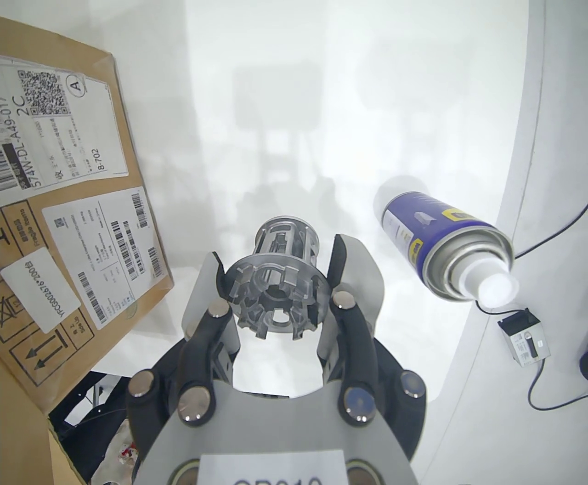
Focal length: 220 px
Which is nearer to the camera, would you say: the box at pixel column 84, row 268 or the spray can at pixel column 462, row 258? the spray can
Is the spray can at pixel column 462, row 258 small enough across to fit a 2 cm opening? no
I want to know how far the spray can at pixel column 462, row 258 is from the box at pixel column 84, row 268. 24.8 cm
